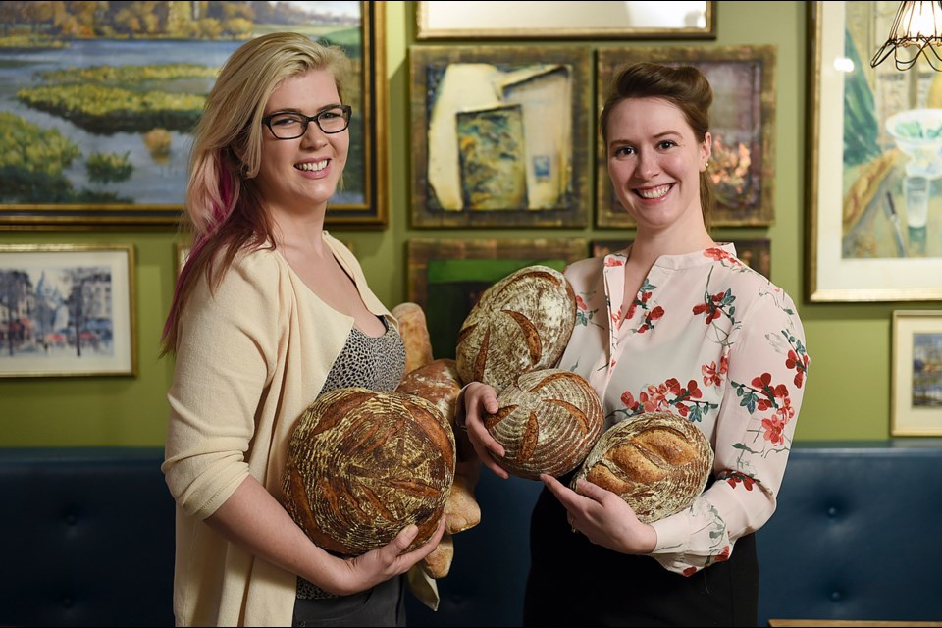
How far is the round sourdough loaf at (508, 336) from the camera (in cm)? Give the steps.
Edges: (509, 274), (508, 385)
Actual span ≈ 18.7 cm
Apparent span = sqrt((509 - 508)^2 + (385 - 274)^2) = 111 px
Focal length ≈ 780 px
Distance from the camera = focal length * actual span / apparent span = 780 * 18.7 / 111 = 131.4 cm
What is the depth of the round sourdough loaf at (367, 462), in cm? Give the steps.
Edges: (281, 473), (455, 473)
Actual span ≈ 23.6 cm
Apparent span = 455 - 281 = 174 px
Distance from the camera = focal length * actual span / apparent span = 780 * 23.6 / 174 = 105.8 cm
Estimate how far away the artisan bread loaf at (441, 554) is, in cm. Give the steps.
Edges: (452, 537), (424, 571)
Actual span ≈ 7.5 cm
Apparent span = sqrt((452 - 424)^2 + (571 - 537)^2) = 44 px
Distance from the camera = focal length * actual span / apparent span = 780 * 7.5 / 44 = 133.0 cm
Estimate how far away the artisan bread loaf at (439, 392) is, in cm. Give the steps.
Edges: (405, 375), (477, 460)
Actual span ≈ 19.2 cm
Apparent span = sqrt((477 - 405)^2 + (460 - 375)^2) = 111 px
Distance from the camera = focal length * actual span / apparent span = 780 * 19.2 / 111 = 134.9 cm
